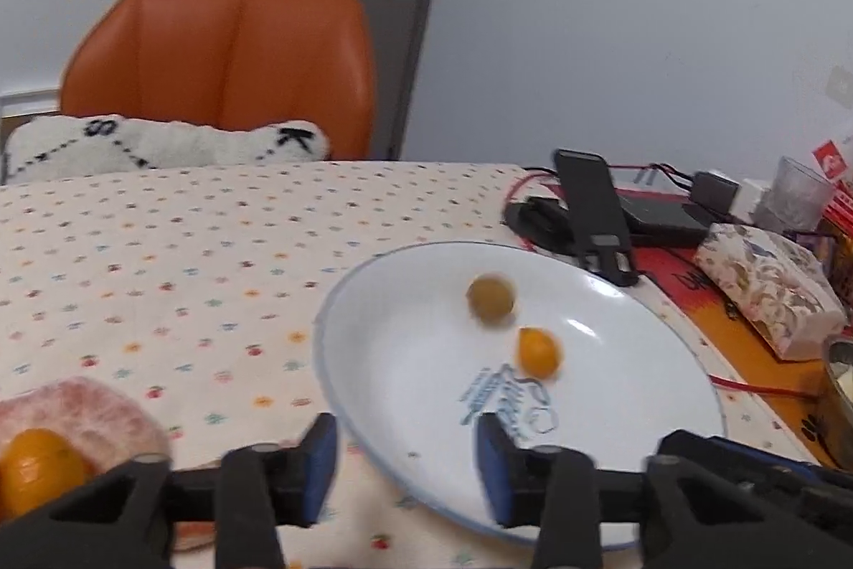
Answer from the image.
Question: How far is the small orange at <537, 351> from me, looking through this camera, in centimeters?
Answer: Around 28.1cm

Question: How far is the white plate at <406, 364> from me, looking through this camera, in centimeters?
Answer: Around 27.7cm

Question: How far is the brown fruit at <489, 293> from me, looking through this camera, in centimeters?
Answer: Around 31.1cm

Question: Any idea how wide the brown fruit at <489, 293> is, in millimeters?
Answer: Around 30mm

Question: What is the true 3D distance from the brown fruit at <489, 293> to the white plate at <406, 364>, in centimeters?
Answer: Around 7.0cm

